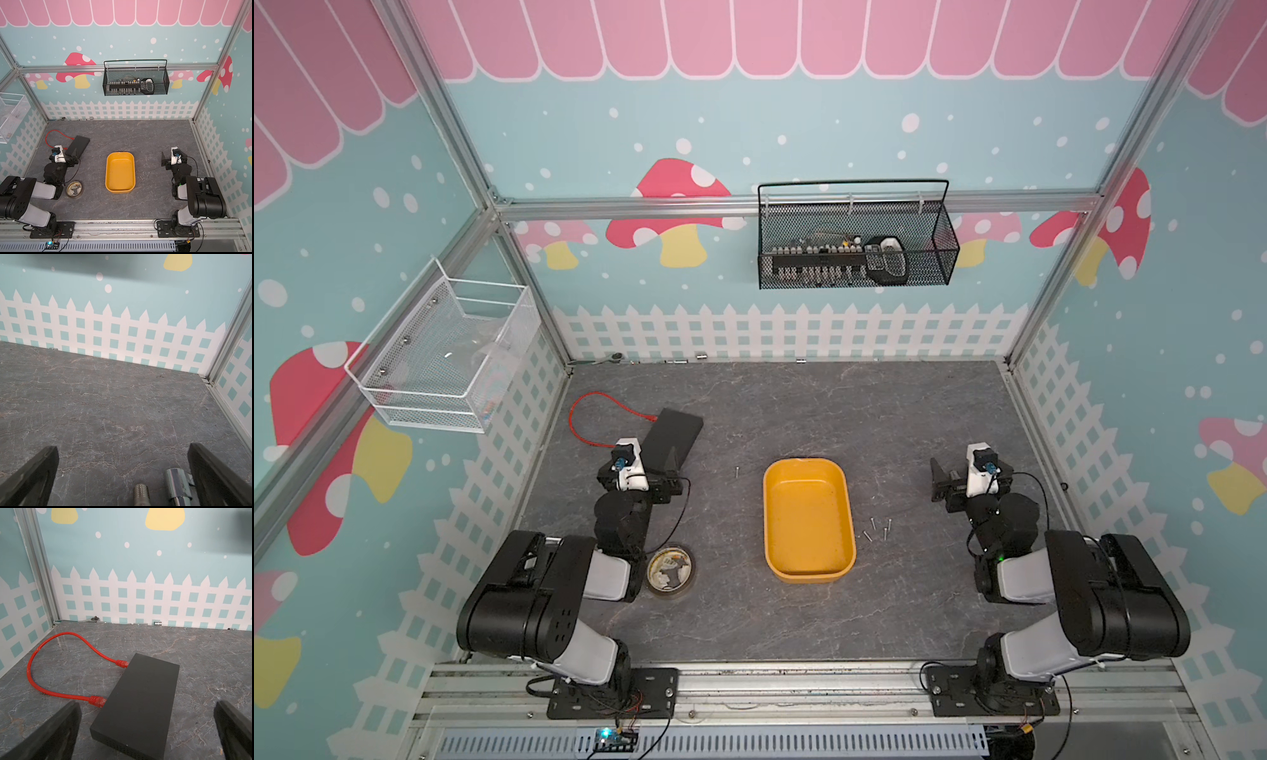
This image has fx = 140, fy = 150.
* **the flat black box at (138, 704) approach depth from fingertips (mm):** 82
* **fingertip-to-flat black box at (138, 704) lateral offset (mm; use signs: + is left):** +10
